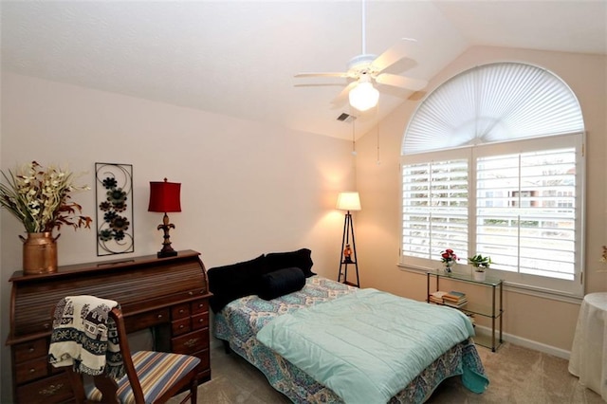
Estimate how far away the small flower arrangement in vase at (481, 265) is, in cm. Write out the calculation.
Opposite edges: (480, 253), (480, 280)
Real span ≈ 30.5 cm
Span in the image = 280 - 253 = 27 px
Focal length ≈ 280 px
Distance from the camera = focal length · real span / span in the image = 280 · 30.5 / 27 = 316.3 cm
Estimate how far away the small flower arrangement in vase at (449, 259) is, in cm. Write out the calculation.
Opposite edges: (449, 248), (449, 272)
Real span ≈ 29.7 cm
Span in the image = 272 - 248 = 24 px
Distance from the camera = focal length · real span / span in the image = 280 · 29.7 / 24 = 346.5 cm
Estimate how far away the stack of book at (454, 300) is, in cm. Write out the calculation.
Opposite edges: (442, 296), (466, 302)
Real span ≈ 28.7 cm
Span in the image = √((466 - 442)² + (302 - 296)²) = 25 px
Distance from the camera = focal length · real span / span in the image = 280 · 28.7 / 25 = 321.4 cm
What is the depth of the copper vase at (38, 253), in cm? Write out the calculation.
Opposite edges: (39, 232), (39, 274)
Real span ≈ 28.5 cm
Span in the image = 274 - 232 = 42 px
Distance from the camera = focal length · real span / span in the image = 280 · 28.5 / 42 = 190.0 cm
